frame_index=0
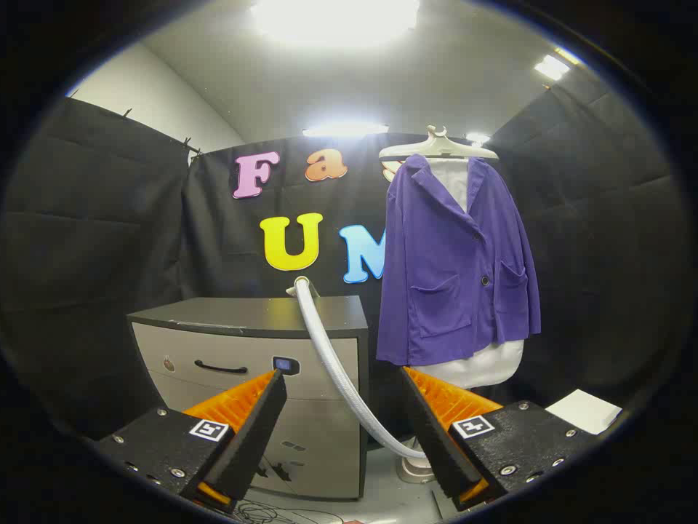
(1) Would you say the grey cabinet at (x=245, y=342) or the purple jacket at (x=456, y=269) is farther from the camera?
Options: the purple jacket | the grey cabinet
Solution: the purple jacket
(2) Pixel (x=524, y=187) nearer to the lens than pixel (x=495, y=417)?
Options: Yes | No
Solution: No
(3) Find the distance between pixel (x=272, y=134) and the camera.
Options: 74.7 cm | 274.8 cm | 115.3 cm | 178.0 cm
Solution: 274.8 cm
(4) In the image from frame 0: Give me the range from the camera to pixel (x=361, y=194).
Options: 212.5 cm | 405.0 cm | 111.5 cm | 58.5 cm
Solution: 111.5 cm
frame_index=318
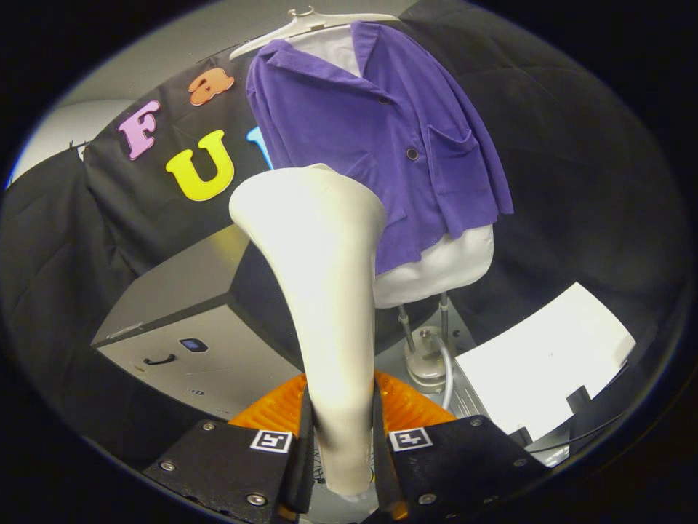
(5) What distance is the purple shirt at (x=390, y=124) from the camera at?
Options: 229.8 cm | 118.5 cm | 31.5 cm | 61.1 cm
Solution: 31.5 cm
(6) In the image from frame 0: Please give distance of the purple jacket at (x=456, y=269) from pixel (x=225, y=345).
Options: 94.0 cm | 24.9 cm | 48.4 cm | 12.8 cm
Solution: 48.4 cm
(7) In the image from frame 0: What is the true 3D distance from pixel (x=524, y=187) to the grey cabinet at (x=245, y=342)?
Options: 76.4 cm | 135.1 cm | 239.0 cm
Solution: 135.1 cm
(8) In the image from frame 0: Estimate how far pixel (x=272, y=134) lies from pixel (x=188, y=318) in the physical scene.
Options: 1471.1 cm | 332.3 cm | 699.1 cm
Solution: 332.3 cm
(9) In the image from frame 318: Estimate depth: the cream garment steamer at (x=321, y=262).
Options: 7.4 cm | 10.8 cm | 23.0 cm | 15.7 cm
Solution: 10.8 cm
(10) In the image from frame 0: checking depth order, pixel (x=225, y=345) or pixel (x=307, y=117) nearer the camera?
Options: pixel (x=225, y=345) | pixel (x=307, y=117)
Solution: pixel (x=225, y=345)
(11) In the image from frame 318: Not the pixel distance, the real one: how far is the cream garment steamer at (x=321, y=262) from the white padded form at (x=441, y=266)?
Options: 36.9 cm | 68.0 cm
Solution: 36.9 cm
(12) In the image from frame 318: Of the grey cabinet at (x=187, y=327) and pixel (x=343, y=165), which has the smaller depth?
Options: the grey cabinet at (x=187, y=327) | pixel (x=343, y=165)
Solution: the grey cabinet at (x=187, y=327)
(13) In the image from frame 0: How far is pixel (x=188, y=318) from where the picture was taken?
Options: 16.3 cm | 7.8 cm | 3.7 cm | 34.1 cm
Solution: 34.1 cm
